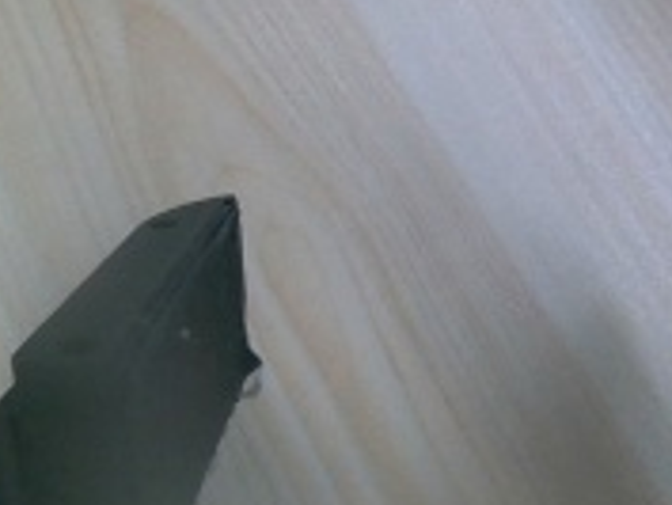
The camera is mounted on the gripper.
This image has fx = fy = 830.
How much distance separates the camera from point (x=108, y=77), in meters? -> 0.161 meters
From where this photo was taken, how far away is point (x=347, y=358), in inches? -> 5.8 inches
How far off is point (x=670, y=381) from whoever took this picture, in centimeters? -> 13.8 centimeters
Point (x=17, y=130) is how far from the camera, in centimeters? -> 16.2 centimeters
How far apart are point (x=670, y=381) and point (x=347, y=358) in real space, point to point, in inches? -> 2.2 inches
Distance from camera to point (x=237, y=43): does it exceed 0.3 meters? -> No
